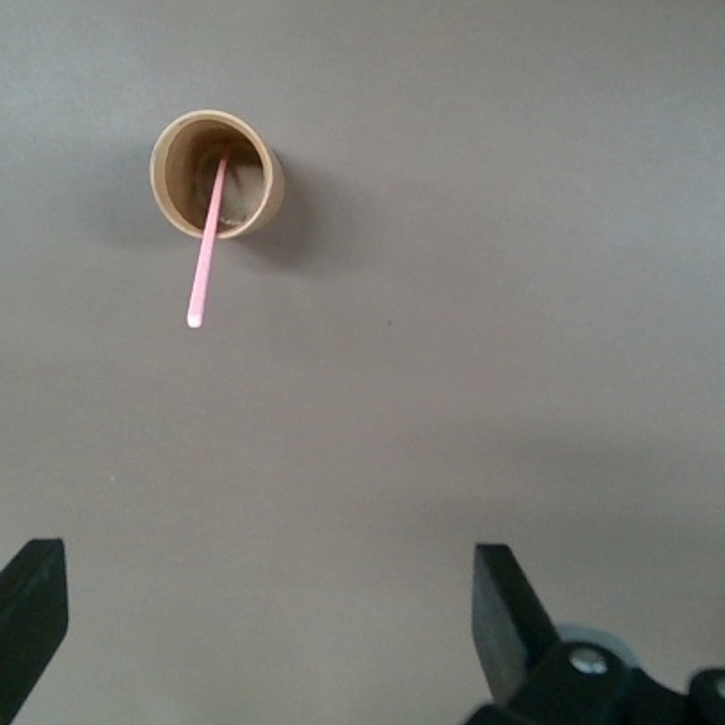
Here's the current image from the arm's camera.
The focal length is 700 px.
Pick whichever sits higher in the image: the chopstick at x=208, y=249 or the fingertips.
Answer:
the chopstick at x=208, y=249
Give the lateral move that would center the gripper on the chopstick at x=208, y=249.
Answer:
left by 6.1 cm
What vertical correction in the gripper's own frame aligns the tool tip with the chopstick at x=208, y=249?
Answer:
up by 6.3 cm
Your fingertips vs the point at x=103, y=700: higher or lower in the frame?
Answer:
higher
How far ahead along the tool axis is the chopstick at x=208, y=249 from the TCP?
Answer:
29.7 cm
